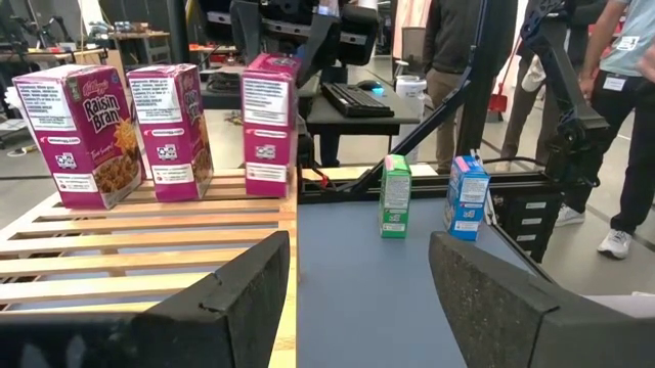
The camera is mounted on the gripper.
If I push the pink Raisin Bran box at pixel (x=72, y=93) from its left side, will it move away from the centre or toward the centre of the photo?
A: toward the centre
B: away from the centre
A: toward the centre
If the image were cropped to keep only x >= width / 2, would the part of the pink cereal box at pixel (x=165, y=85) be cut out?
A: no
B: yes
B: yes
Does the pink Raisin Bran box at pixel (x=72, y=93) lie within pixel columns width / 2 to width?
A: yes
B: no
B: no
